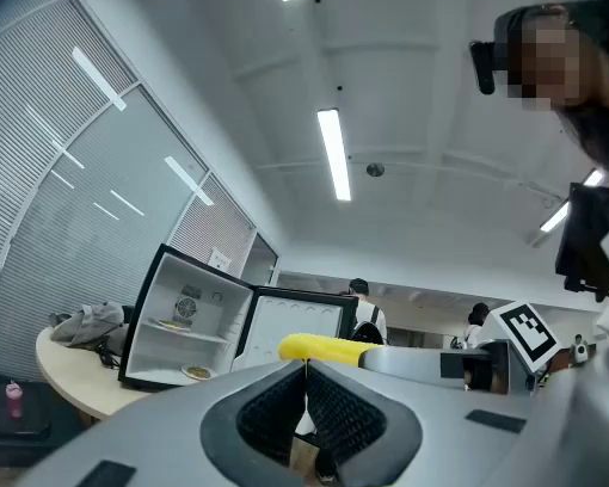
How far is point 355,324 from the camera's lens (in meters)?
0.465

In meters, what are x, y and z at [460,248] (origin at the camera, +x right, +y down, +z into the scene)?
(2.586, 0.016, 2.473)

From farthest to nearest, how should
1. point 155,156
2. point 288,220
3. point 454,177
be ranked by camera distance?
point 288,220, point 454,177, point 155,156

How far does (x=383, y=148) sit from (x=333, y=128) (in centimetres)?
120.8

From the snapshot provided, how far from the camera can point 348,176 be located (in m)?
2.045

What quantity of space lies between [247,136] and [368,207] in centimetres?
233.2

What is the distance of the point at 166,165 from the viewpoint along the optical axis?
131.5 centimetres

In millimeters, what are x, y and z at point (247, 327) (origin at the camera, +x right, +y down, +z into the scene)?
(-213, 312, 609)

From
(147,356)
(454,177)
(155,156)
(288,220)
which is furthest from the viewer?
(288,220)

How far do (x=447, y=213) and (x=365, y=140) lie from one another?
1992mm

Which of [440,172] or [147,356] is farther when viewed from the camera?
[440,172]

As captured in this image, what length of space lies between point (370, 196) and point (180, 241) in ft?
9.550

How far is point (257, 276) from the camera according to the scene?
2818 mm

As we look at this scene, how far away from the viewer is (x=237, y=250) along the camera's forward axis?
2240 millimetres

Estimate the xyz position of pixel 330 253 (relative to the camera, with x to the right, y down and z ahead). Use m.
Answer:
(0.442, 0.171, 3.077)

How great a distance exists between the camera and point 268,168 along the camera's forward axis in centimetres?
280.7

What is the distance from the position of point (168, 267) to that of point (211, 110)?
1.953 m

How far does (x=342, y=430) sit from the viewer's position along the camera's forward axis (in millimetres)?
58

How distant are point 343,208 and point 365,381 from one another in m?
3.482

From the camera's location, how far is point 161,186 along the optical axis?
1294 mm

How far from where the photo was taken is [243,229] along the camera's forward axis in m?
2.350

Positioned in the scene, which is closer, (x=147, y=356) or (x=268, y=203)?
(x=147, y=356)

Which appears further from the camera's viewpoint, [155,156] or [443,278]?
[443,278]
